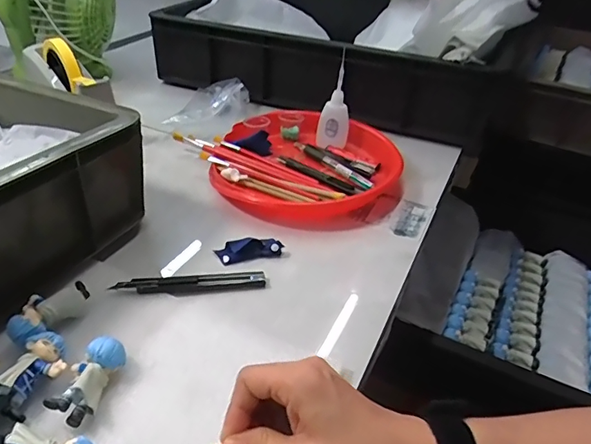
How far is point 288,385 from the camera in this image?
26.0 centimetres

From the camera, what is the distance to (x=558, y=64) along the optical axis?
3.370 ft

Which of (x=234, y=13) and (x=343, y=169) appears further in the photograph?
(x=234, y=13)

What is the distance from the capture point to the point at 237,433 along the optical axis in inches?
10.72

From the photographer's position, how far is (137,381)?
348 mm

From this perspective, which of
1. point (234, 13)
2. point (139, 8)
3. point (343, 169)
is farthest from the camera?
point (139, 8)

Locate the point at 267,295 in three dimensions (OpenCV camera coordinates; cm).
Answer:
(-2.6, 6.9, 43.7)

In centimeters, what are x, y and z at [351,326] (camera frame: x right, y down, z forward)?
(4.8, 9.0, 40.2)

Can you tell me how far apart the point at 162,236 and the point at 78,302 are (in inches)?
5.34

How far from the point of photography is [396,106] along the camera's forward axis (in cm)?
73.8

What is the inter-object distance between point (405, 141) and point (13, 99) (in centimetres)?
52.1

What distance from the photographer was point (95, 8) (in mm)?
776

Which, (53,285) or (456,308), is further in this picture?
(456,308)

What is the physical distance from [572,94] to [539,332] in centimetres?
42.1

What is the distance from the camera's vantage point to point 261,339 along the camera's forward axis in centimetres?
39.7

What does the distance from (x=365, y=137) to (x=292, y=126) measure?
0.107 m

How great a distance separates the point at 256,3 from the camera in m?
1.027

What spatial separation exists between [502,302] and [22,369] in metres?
0.674

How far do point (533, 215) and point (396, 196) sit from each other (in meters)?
0.427

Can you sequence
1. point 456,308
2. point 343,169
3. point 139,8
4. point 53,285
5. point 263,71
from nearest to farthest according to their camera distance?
point 53,285
point 343,169
point 456,308
point 263,71
point 139,8

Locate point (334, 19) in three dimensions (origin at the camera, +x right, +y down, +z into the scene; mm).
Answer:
(86, -455, 1044)

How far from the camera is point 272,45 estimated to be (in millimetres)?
734

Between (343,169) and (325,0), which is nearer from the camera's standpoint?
(343,169)
